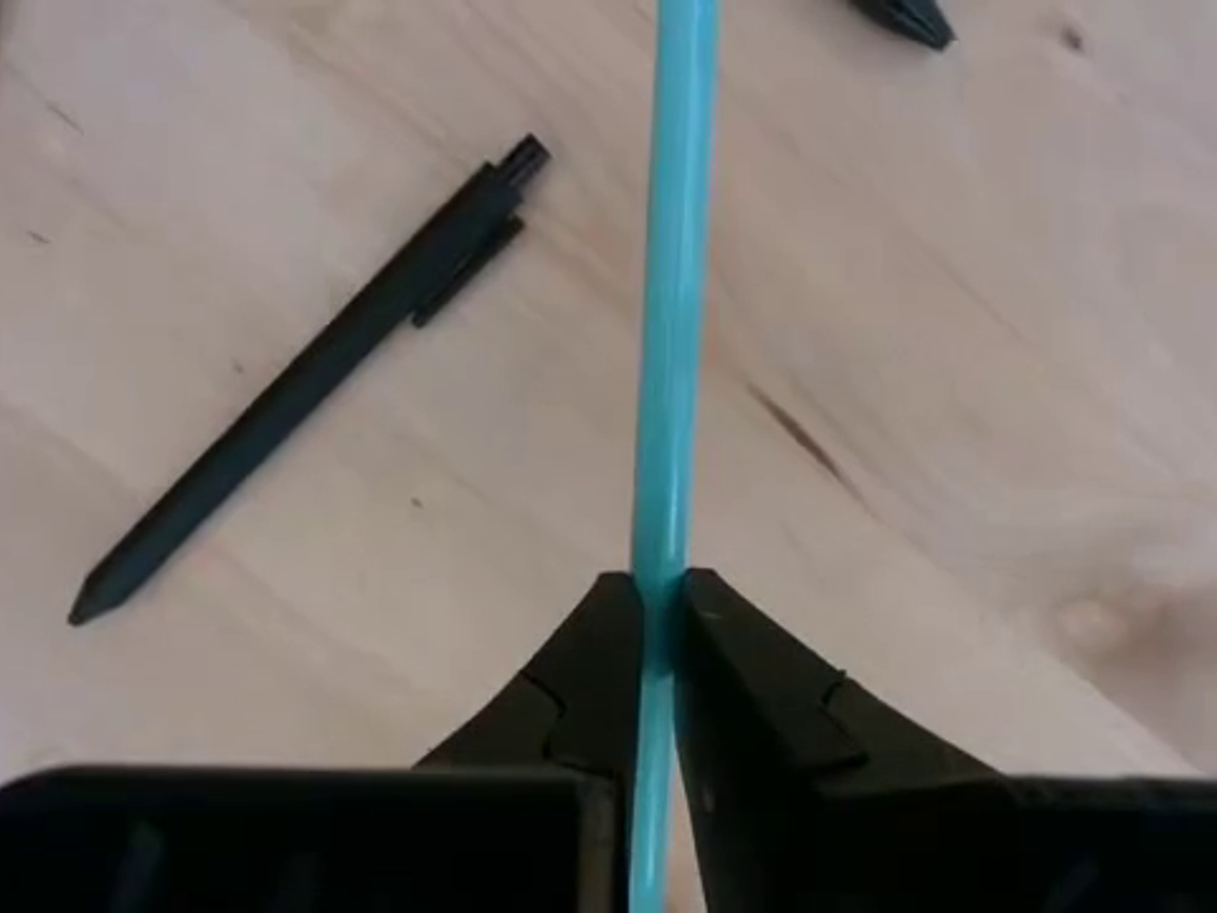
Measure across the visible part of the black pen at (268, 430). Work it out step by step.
Actual size ≈ 14.9 cm
Edge pixels: (74, 625), (546, 153)
Size in the image = √((546 − 74)² + (625 − 153)²) = 668 px
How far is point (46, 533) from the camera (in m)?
0.187
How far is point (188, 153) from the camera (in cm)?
16.7
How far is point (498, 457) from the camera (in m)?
0.177
